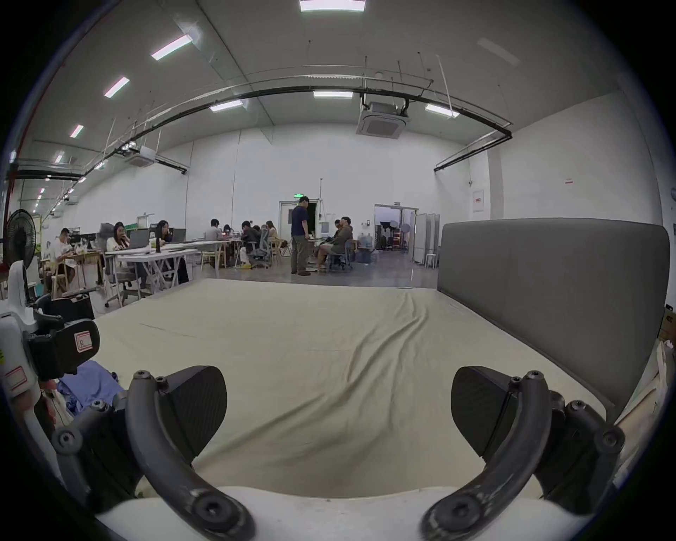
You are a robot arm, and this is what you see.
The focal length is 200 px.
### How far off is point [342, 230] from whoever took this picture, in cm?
438.7 centimeters

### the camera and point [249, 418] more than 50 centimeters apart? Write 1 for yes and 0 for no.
0

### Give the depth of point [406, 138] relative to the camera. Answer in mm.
6506 millimeters

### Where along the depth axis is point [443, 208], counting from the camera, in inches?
275.4 inches

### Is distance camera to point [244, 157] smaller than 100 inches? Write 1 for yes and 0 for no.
0

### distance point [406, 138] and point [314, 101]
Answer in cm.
381.4 centimeters

